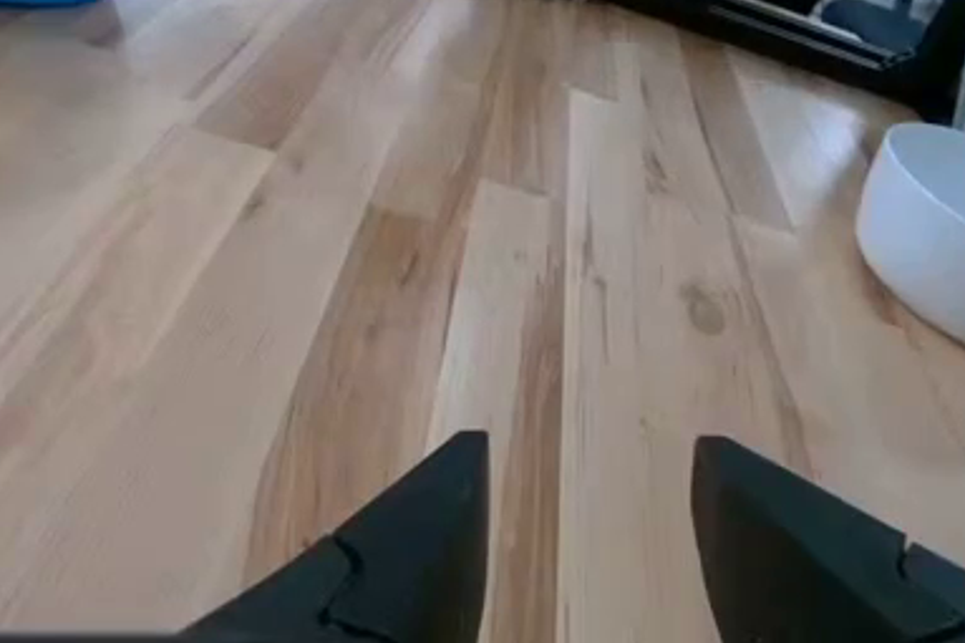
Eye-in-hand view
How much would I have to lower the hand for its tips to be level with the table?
about 4.5 in
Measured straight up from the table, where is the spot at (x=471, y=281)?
about 0.0 in
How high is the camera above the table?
about 7.6 in
